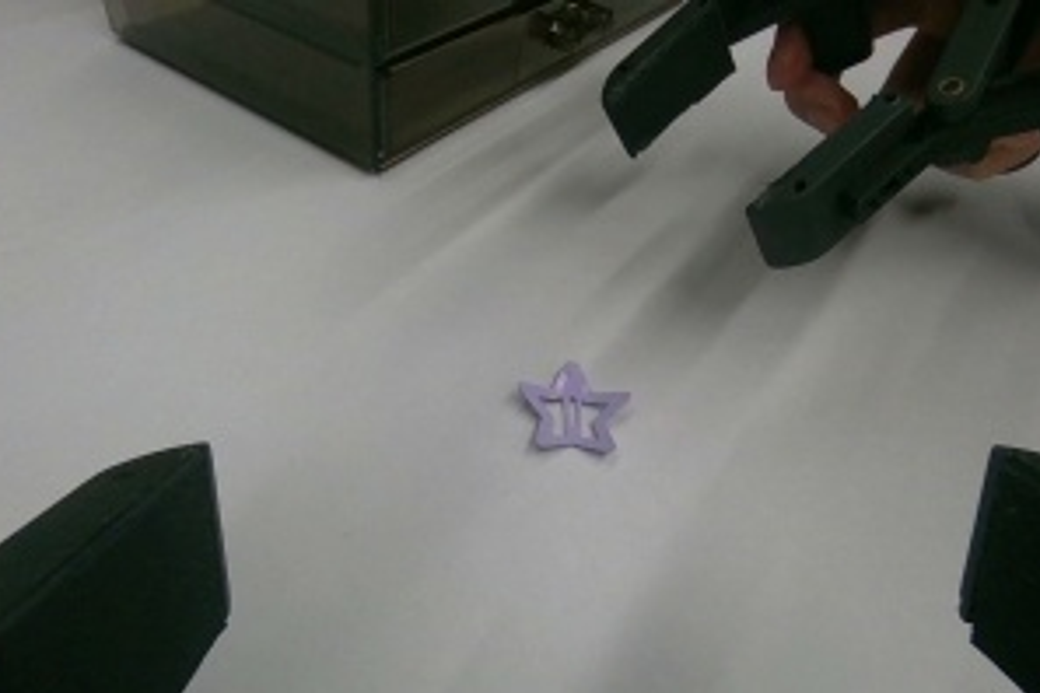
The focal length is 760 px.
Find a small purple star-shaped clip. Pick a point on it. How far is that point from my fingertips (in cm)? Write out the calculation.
Where the fingertips would meet: pixel (590, 470), depth ~ 11.4 cm
Small purple star-shaped clip: pixel (565, 400), depth ~ 19.6 cm
Ahead = object depth - fingertip depth = 19.6 - 11.4 = 8.2 cm
Right of the fingertips ~ 0.1 cm
Down from the fingertips ~ -1.3 cm
Straight-line distance = sqrt(ahead**2 + right**2 + down**2) = sqrt(8.2**2 + 0.1**2 + (-1.3)**2) = 8.3 cm
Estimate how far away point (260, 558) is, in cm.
15.9
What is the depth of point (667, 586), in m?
0.167
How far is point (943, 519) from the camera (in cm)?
19.0
